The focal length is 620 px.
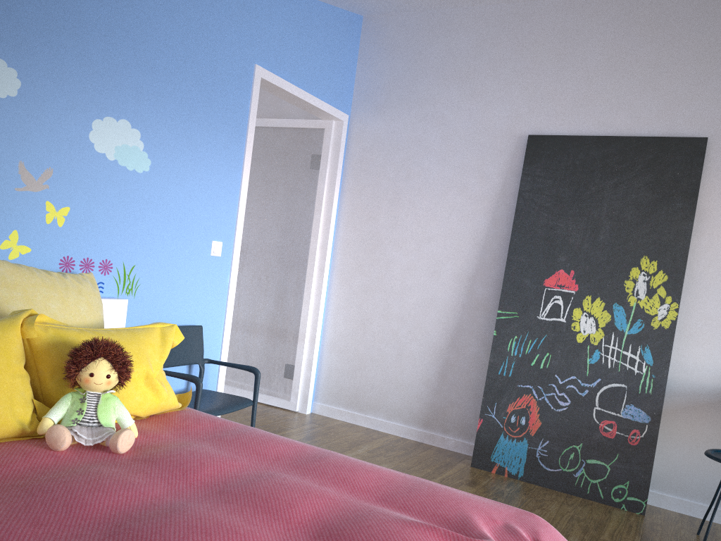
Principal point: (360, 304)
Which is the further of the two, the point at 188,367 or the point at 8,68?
the point at 188,367

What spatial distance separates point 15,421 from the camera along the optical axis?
175 cm

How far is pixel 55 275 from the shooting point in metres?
2.32

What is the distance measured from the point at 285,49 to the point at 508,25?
139 centimetres

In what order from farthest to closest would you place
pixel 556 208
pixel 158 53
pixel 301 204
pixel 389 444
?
1. pixel 301 204
2. pixel 389 444
3. pixel 556 208
4. pixel 158 53

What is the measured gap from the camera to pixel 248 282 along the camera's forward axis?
183 inches

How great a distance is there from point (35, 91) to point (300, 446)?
170 centimetres

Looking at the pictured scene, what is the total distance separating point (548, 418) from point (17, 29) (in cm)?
312

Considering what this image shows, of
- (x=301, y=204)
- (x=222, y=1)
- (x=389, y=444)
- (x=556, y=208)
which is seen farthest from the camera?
(x=301, y=204)

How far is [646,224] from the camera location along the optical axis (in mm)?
3399

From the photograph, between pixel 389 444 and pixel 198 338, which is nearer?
pixel 198 338

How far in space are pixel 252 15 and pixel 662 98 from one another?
7.53 feet

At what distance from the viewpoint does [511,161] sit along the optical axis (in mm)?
3843

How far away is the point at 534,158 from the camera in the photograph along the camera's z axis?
373 cm

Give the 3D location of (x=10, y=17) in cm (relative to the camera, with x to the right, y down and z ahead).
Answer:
(-128, -105, 228)

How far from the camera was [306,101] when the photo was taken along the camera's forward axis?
392cm

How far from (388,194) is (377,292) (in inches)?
26.6

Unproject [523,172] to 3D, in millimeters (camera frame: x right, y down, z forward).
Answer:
(981, -793, 3751)

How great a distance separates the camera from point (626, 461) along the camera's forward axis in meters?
3.32

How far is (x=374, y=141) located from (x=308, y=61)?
71cm

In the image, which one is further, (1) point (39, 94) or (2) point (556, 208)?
(2) point (556, 208)

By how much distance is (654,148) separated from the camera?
11.2 feet

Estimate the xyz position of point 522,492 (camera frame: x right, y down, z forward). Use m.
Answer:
(0.88, 1.01, 3.38)
